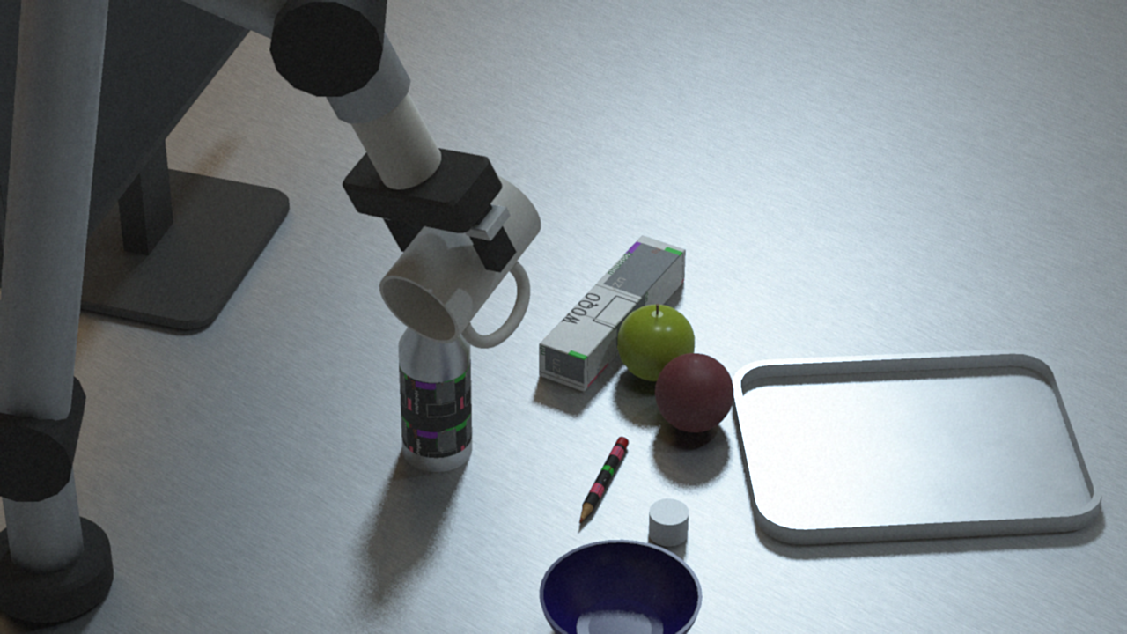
<question>How wide is the ball at pixel (695,392), for grasping purposes?
a: 3 cm b: 2 cm c: 7 cm d: 1 cm</question>
<answer>c</answer>
<question>Let me know the depth of the box at pixel (607,311).
a: 148 cm b: 627 cm c: 388 cm d: 240 cm</question>
<answer>d</answer>
<question>How far does the cap at pixel (668,522) lie from the point of view of this shot?
a: 220 cm b: 27 cm c: 109 cm d: 54 cm</question>
<answer>a</answer>
<question>Can you measure the box at pixel (607,311) to the bottle at pixel (435,401)?
a: 38 cm b: 23 cm</question>
<answer>b</answer>
